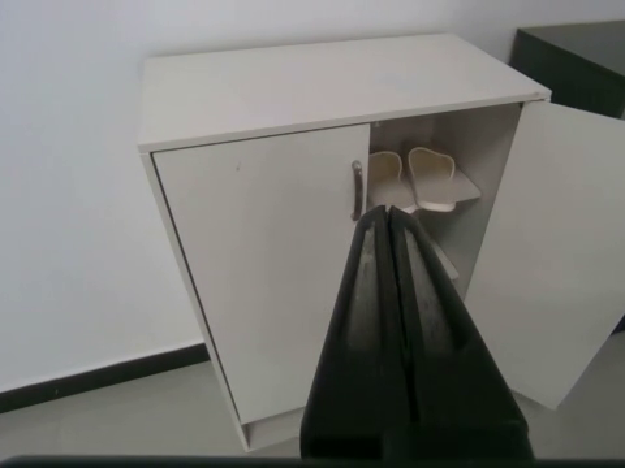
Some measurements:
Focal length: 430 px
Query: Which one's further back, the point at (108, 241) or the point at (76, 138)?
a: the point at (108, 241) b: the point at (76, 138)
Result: a
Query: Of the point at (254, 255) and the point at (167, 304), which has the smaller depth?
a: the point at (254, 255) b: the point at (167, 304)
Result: a
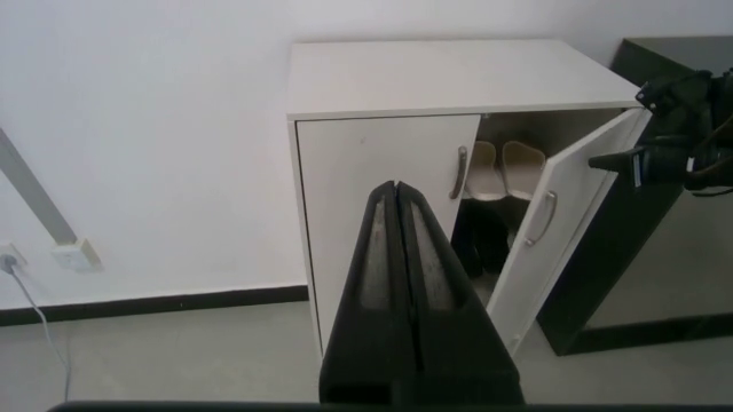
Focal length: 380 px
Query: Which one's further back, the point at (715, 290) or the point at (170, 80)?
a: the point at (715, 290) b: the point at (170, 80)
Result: a
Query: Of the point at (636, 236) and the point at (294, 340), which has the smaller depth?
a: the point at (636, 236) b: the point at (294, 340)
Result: a
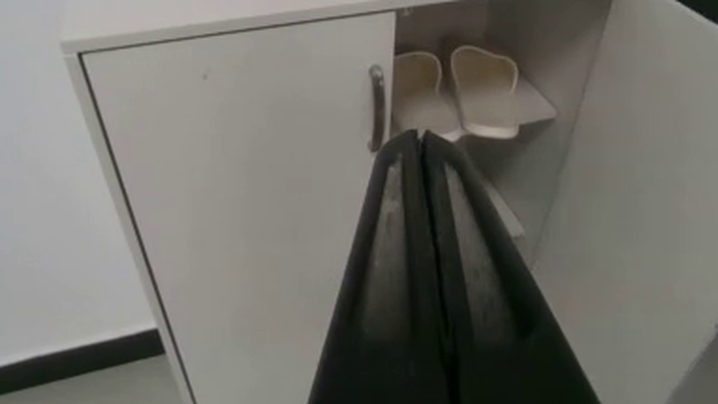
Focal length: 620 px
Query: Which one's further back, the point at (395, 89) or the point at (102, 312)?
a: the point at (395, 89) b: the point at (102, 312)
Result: b
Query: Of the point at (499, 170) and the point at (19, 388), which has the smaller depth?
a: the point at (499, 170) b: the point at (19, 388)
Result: a
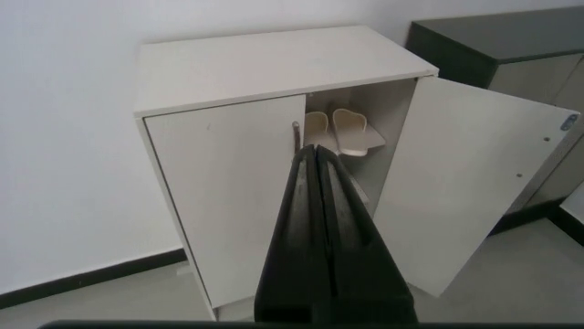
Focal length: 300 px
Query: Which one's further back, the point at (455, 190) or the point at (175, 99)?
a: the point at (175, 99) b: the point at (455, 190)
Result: b
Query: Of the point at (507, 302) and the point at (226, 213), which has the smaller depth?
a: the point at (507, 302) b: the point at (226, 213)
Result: b
